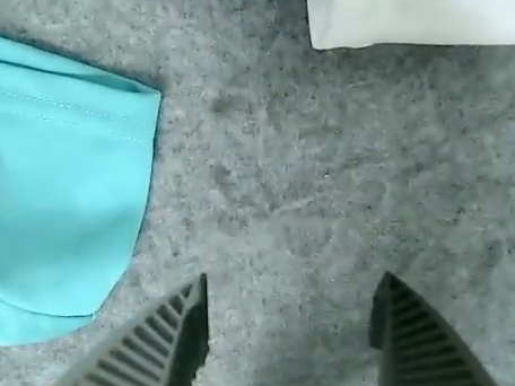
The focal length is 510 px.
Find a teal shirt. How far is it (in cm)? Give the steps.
Position in the image: (17, 211)
Endpoints: (25, 45), (25, 343)
Size in the image = 343 - 45 = 298 px
Actual size ≈ 11.4 cm
Depth = focal length × actual size / size in the image = 510 × 11.4 / 298 = 19.5 cm
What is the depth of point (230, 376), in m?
0.24
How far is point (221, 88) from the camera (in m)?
0.19
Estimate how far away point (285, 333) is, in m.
0.23
